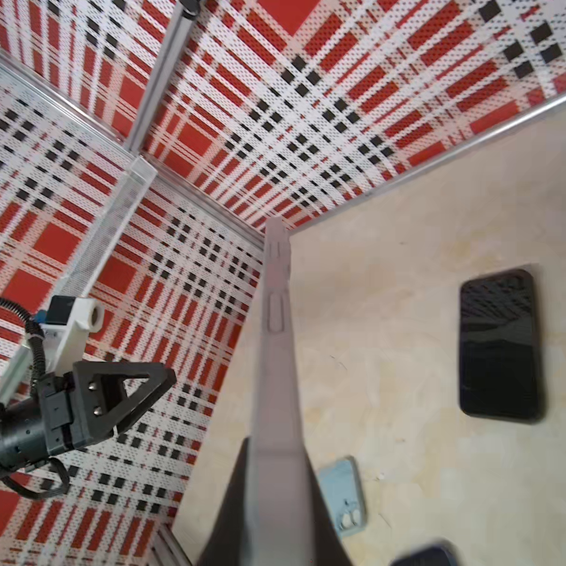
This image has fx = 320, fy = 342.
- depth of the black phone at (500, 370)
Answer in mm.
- 322 mm or so.
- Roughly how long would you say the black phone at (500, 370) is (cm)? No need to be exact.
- Estimated 15 cm.
